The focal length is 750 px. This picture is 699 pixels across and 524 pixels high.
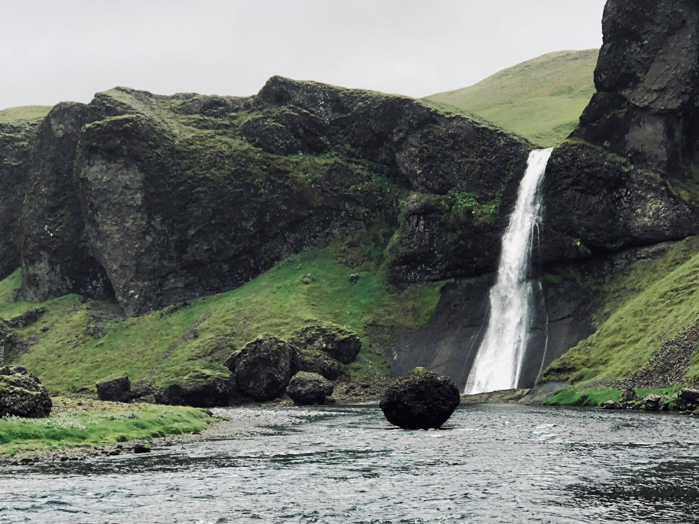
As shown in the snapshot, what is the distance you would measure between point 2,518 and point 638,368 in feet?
194

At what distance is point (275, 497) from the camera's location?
2403 cm

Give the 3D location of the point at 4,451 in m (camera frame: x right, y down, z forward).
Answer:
(-16.30, 8.95, 35.64)

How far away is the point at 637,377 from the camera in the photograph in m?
65.3

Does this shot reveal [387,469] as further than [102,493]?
Yes

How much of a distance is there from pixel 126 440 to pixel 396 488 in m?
23.4

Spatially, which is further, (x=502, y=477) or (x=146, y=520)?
(x=502, y=477)

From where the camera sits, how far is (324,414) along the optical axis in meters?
73.0

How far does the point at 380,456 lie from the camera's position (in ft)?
113

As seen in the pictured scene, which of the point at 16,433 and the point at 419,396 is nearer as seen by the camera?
the point at 16,433

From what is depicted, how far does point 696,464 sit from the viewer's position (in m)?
28.2

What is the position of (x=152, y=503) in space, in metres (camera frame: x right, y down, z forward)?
(-6.03, 7.41, 23.10)

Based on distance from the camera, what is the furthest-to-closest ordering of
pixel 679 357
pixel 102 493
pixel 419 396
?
pixel 679 357 → pixel 419 396 → pixel 102 493

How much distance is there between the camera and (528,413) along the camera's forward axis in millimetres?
62304

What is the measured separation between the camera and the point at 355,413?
74.0m

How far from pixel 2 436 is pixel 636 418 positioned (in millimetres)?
38679

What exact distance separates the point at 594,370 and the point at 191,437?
45167 mm

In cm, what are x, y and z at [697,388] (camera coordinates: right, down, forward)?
(2582, 940, 5569)

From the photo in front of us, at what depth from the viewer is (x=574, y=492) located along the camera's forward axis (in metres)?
23.6

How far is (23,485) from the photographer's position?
26.3 meters

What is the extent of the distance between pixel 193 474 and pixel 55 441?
1328cm

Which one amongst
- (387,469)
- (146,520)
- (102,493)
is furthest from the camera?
(387,469)

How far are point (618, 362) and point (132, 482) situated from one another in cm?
5780
